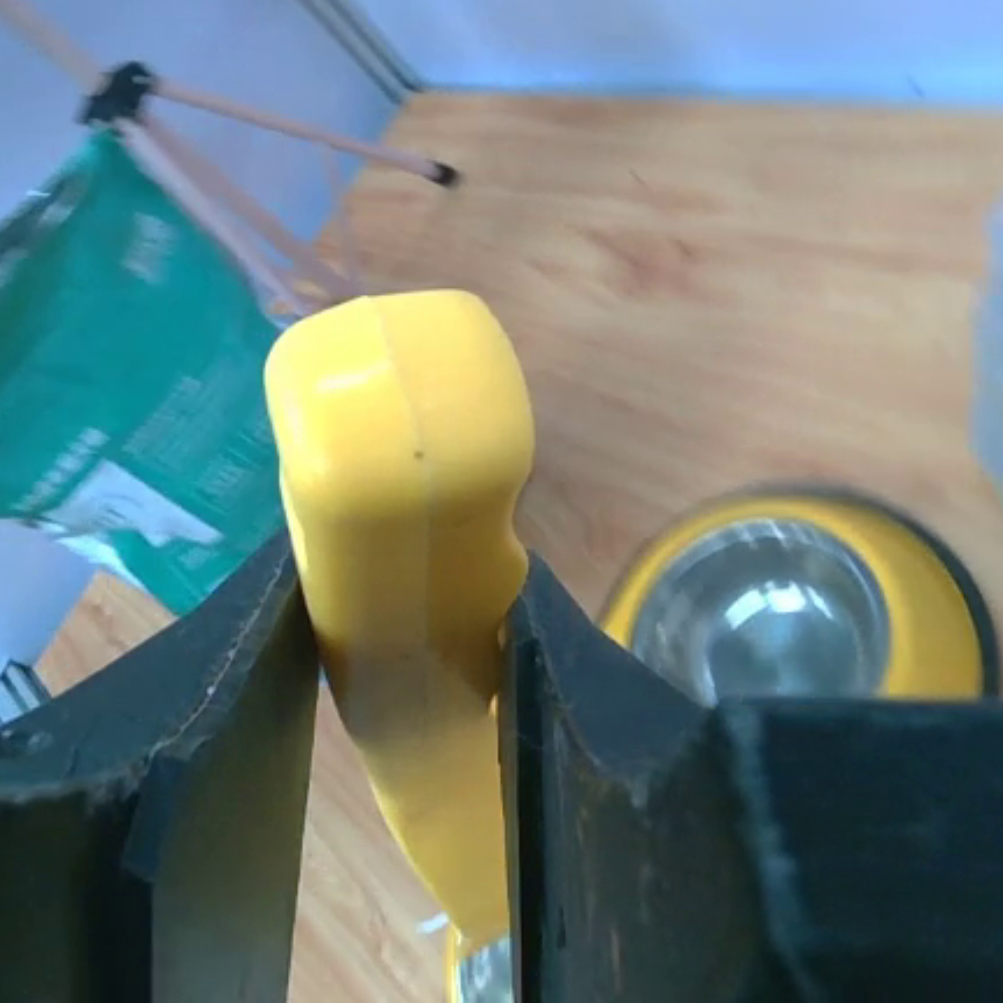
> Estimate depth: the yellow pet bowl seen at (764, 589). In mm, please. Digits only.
538
